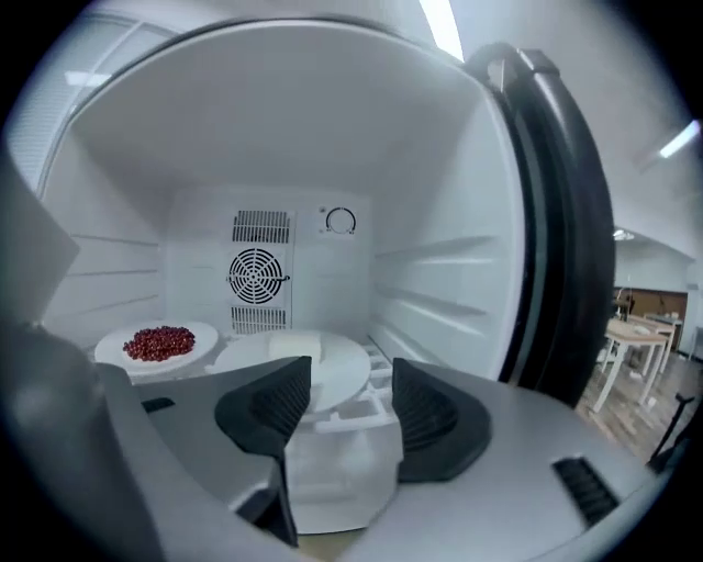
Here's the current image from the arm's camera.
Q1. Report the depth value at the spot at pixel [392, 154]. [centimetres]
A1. Its depth is about 14.0 cm.

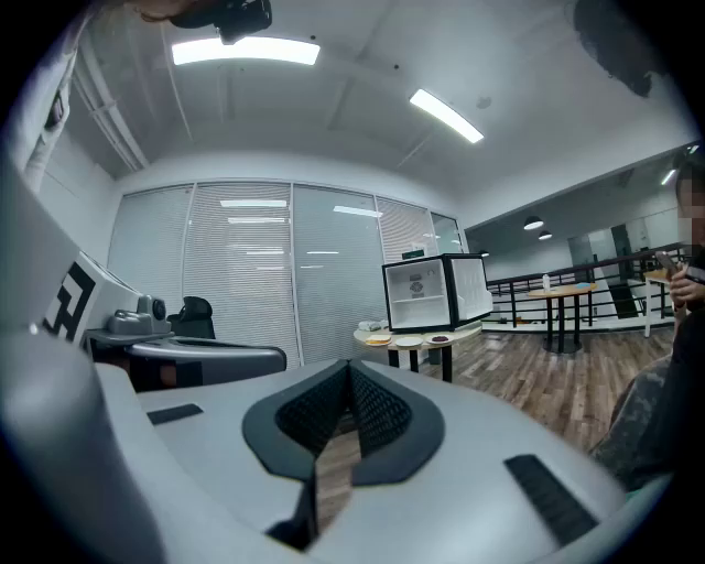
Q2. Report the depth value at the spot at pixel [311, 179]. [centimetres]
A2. Its depth is about 187.3 cm.

